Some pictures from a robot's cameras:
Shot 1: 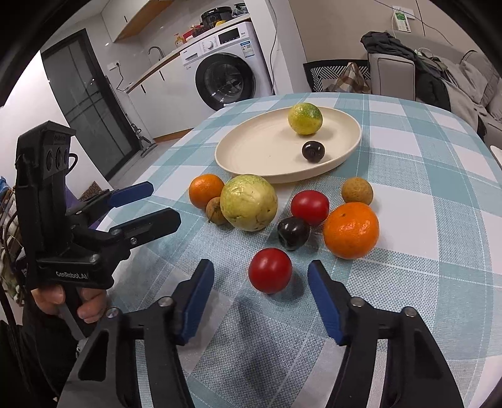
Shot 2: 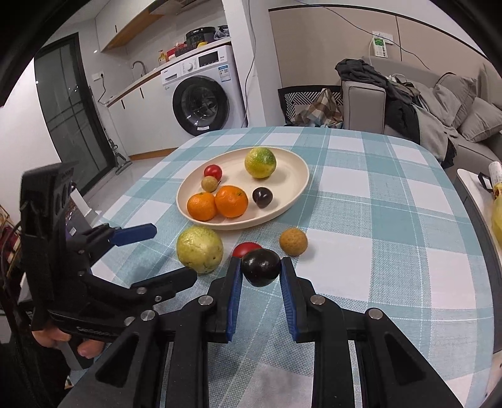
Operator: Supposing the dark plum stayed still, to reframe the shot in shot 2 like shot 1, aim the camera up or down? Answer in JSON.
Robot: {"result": "down"}
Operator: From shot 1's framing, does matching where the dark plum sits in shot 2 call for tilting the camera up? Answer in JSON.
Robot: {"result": "yes"}
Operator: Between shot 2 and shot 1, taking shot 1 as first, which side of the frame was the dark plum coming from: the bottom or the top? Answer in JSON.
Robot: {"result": "the top"}
